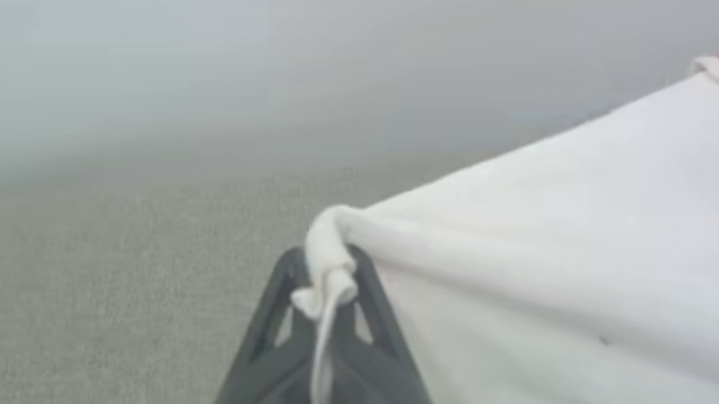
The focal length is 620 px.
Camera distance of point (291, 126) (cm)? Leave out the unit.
54.1

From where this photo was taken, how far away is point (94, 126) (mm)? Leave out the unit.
513

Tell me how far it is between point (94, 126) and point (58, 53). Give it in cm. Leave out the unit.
7.2

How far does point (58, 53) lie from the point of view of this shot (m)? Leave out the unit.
0.461

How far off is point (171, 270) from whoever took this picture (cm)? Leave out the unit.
34.5

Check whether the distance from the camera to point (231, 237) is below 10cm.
No

